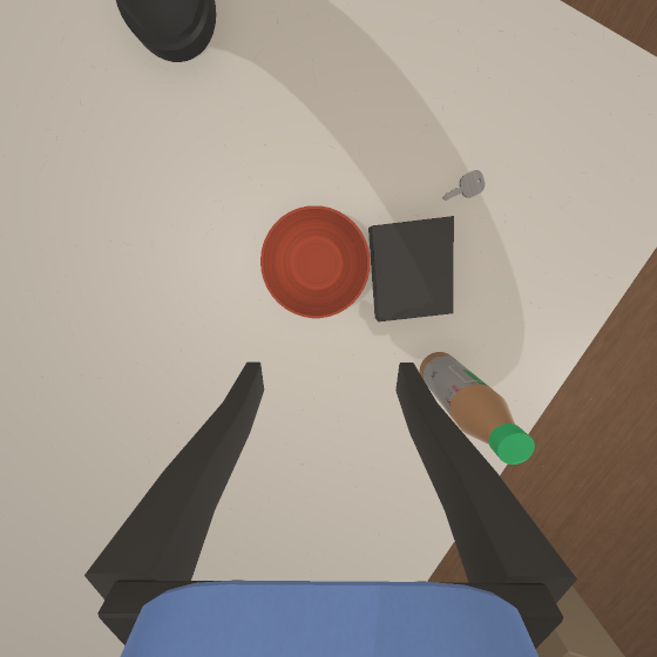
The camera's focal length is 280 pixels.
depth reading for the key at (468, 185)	31.9 centimetres.
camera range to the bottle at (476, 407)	25.7 centimetres.
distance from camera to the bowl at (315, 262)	33.9 centimetres.
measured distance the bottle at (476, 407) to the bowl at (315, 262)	23.4 centimetres.
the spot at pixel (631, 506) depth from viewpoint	150.3 centimetres.
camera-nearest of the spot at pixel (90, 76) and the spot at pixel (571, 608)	The spot at pixel (90, 76).
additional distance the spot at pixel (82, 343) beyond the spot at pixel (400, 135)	6.0 centimetres.
